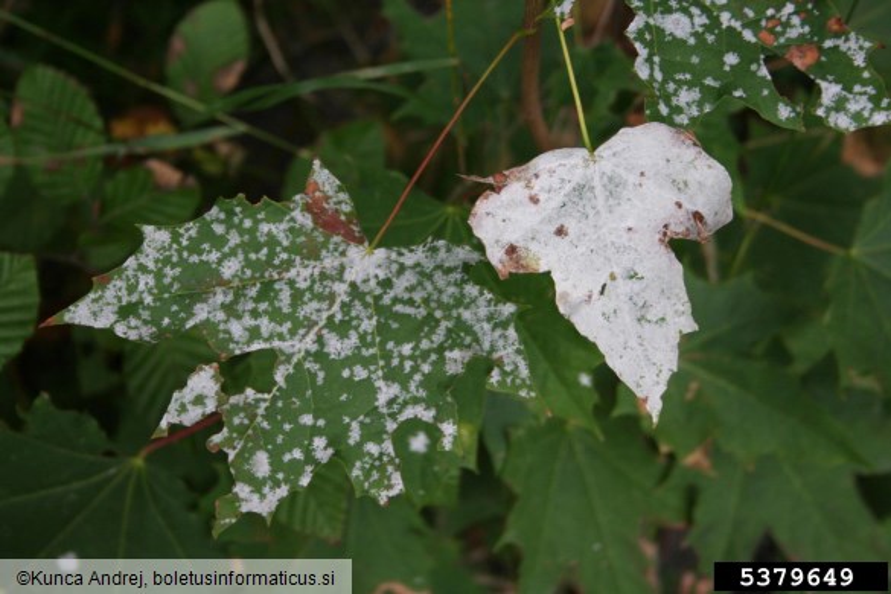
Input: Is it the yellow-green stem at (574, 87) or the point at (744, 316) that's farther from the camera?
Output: The point at (744, 316).
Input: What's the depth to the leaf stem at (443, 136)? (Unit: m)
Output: 0.307 m.
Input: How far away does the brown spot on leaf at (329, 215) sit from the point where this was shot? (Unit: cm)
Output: 30.6 cm.
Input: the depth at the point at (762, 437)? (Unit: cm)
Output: 38.7 cm.
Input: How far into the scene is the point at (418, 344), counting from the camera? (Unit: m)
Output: 0.304 m.
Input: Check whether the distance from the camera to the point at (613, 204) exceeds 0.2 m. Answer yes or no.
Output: Yes.
